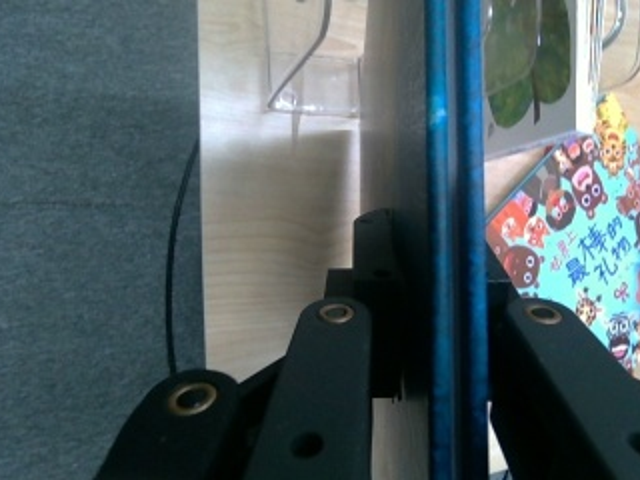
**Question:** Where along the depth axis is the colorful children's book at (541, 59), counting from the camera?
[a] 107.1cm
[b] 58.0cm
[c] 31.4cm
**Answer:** c

